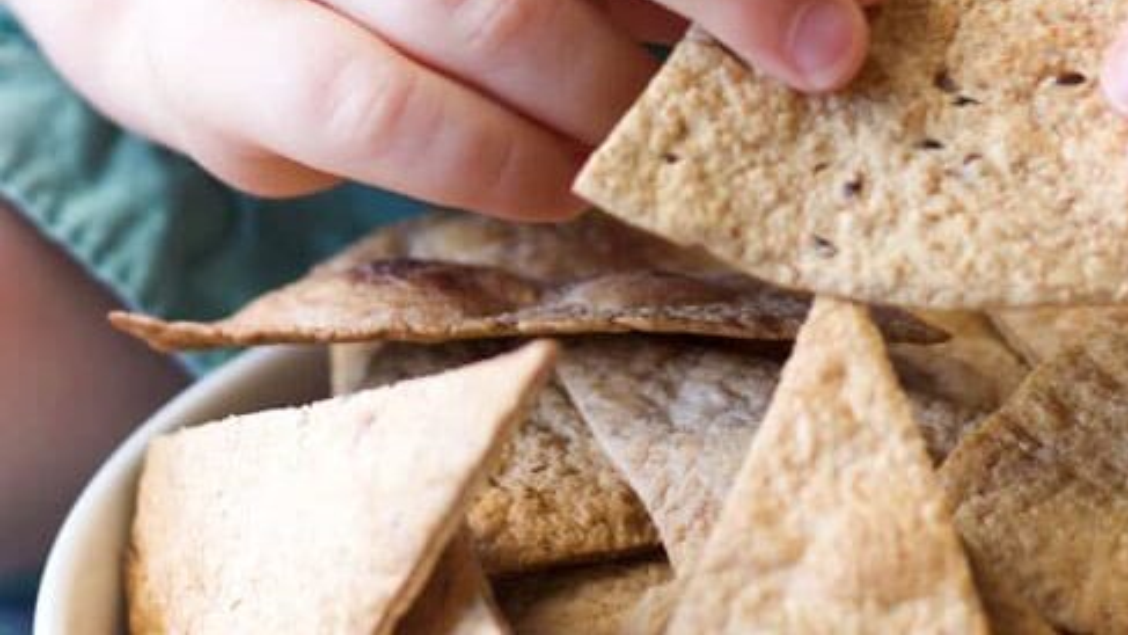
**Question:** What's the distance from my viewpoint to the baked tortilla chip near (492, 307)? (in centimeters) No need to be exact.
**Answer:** 41 cm

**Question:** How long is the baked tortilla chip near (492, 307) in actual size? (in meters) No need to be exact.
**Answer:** 0.09 m

